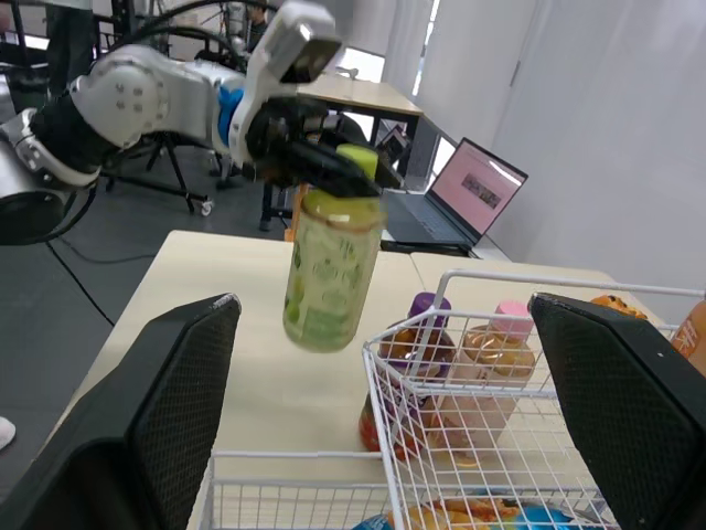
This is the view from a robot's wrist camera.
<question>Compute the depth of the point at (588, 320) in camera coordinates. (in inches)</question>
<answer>3.2</answer>
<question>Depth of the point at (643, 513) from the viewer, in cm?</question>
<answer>6.6</answer>
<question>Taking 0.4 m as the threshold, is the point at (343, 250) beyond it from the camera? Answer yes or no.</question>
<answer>No</answer>
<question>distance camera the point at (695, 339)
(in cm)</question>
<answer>19.0</answer>
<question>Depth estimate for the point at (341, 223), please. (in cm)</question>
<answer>28.4</answer>
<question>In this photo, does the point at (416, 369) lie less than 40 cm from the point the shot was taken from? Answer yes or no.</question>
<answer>Yes</answer>
